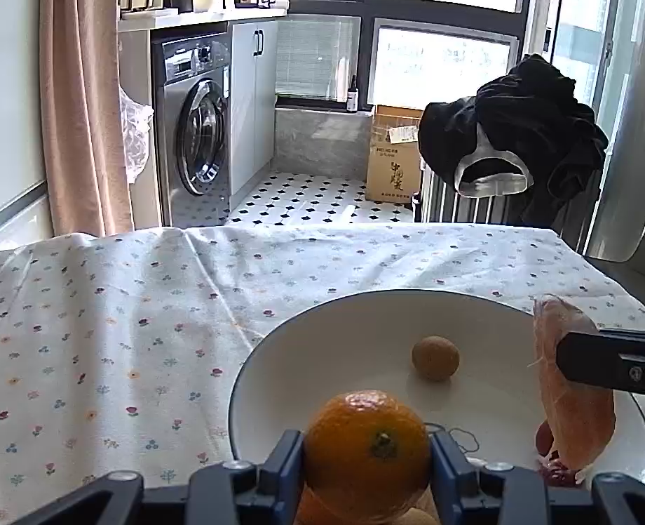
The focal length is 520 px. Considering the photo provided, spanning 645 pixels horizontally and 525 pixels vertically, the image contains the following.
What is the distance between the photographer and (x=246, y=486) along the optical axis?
103 millimetres

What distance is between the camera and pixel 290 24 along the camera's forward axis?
2649 mm

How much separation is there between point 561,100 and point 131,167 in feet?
3.806

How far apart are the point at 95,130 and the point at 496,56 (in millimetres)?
2159

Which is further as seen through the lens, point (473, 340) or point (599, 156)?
point (599, 156)

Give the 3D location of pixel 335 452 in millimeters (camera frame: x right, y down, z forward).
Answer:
(3, 48, 128)

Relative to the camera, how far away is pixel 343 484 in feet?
0.409

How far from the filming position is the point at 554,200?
1.108 m

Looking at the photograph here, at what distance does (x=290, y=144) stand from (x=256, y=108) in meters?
0.444

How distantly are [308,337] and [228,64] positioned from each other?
6.427 ft

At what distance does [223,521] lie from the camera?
76 millimetres

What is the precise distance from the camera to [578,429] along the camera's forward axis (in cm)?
16.9

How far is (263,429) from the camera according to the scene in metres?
0.229

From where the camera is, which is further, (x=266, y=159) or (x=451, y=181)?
(x=266, y=159)

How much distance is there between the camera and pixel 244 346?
0.330 m

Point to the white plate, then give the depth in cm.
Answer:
(306, 371), 27.3 cm

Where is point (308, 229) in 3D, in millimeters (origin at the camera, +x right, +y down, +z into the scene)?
(-14, -31, 491)

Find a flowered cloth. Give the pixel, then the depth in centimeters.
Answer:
(47, 357), 31.0 centimeters

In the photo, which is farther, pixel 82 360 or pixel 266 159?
pixel 266 159
